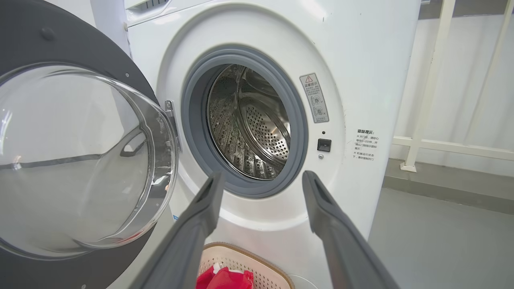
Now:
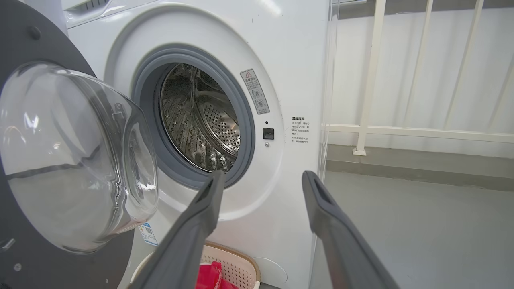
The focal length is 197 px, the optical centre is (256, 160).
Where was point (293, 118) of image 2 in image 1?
[358, 130]
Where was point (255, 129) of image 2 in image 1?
[308, 138]
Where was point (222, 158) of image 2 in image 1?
[259, 162]
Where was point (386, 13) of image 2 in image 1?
[454, 16]
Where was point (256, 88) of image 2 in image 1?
[316, 95]
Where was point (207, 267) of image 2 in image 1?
[239, 276]
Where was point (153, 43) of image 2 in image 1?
[209, 43]
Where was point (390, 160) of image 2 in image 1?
[444, 180]
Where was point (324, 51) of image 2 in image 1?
[409, 56]
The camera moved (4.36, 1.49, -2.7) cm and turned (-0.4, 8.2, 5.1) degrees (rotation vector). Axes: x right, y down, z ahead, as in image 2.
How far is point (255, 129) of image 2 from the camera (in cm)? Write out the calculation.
Match in image 1: (308, 138)
Lens distortion: small
Corrected for the turn = (308, 138) rotated by (0.4, -8.2, -5.1) degrees = (277, 134)
Shift in x = 277 - 255 = 22 px
Pixels from centre = 277 - 256 = 21 px
Depth = (focal length · move right - pixels from centre · move ahead) / shift = (197 · 4.36 - 21 · (-2.7)) / 22 = (858.92 - (-56.7)) / 22 = 915.62 / 22 = 41.6 cm
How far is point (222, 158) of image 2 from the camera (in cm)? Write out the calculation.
Match in image 1: (259, 162)
Lens distortion: small
Corrected for the turn = (259, 162) rotated by (0.4, -8.2, -5.1) degrees = (231, 162)
Shift in x = 231 - 222 = 9 px, too small to triangulate
Depth by eye ≈ 84.9 cm
